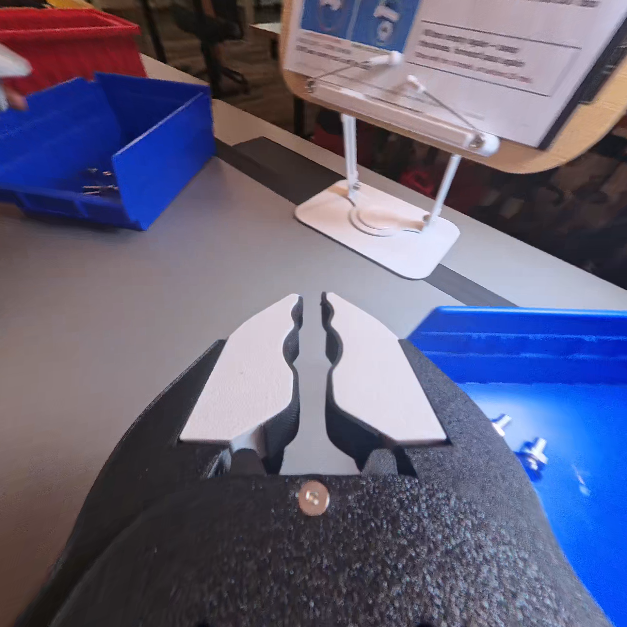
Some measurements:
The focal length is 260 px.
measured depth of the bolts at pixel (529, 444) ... 9.0 in.
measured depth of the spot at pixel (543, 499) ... 8.2 in.
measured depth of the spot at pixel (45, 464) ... 7.9 in.
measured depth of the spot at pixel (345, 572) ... 1.6 in.
